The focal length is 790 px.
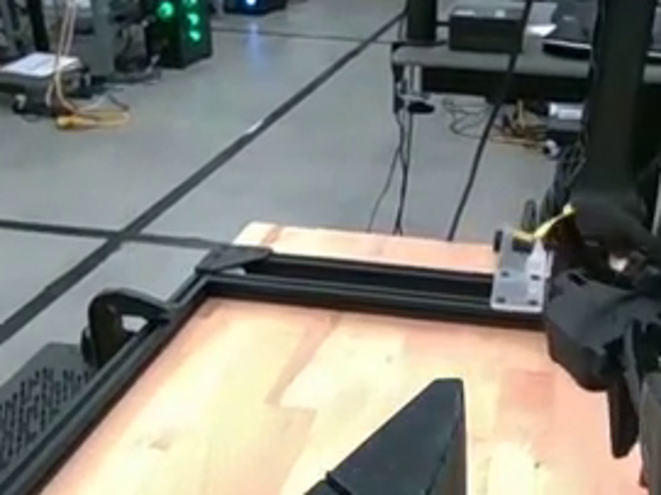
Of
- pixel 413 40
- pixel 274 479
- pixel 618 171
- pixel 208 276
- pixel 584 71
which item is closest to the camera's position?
pixel 274 479

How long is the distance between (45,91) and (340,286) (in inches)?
144.90

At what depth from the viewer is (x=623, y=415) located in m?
0.46

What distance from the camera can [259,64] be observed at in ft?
16.62

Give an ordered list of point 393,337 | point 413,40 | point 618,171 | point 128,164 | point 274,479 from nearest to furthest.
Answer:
point 274,479 → point 618,171 → point 393,337 → point 413,40 → point 128,164

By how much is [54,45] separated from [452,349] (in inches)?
165.28

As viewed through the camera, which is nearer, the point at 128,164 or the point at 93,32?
the point at 128,164

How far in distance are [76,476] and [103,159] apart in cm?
313.3

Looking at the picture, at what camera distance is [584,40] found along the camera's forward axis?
43.82 inches

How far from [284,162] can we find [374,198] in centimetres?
55.6

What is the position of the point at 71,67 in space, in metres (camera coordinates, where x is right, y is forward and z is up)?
(-1.250, 4.236, 0.895)

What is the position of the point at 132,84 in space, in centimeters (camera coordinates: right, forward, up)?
(-105.5, 464.4, 89.9)

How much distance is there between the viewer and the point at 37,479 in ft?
1.88

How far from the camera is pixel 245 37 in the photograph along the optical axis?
568.7 centimetres

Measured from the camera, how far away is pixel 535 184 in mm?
3146

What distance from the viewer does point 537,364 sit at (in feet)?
2.22

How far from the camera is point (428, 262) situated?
0.84 meters

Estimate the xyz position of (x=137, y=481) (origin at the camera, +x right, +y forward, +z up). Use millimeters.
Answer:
(-129, 575, -162)

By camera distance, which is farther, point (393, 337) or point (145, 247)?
point (145, 247)

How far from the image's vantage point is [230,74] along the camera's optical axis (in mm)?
4874

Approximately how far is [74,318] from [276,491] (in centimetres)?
199.3

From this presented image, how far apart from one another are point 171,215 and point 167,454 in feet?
8.19

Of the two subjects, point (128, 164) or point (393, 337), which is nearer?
point (393, 337)
